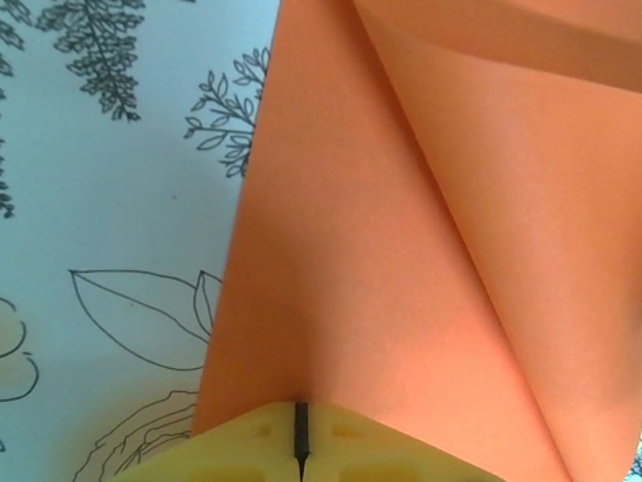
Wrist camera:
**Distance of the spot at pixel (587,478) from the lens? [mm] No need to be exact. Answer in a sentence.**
The z-distance from the camera to the spot at pixel (587,478) is 124 mm.

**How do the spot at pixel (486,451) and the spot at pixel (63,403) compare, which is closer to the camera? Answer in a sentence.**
In the depth comparison of the spot at pixel (486,451) and the spot at pixel (63,403), the closer one is the spot at pixel (63,403).

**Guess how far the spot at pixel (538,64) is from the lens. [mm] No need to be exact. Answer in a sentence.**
The spot at pixel (538,64) appears at a camera distance of 73 mm.

